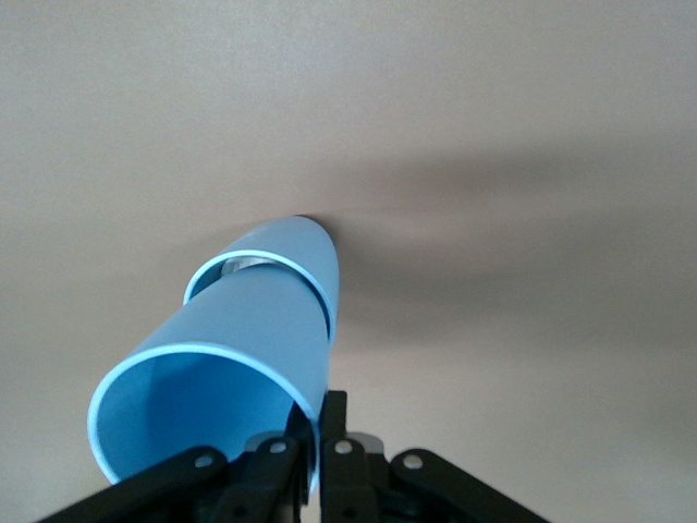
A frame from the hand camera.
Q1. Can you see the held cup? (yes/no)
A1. yes

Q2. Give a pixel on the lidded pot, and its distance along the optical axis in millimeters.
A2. no lidded pot in this image

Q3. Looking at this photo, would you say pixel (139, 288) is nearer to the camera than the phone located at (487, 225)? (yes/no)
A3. not in the image

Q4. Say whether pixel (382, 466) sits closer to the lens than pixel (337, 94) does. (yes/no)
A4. yes

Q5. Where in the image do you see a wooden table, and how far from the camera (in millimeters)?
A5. no wooden table visible

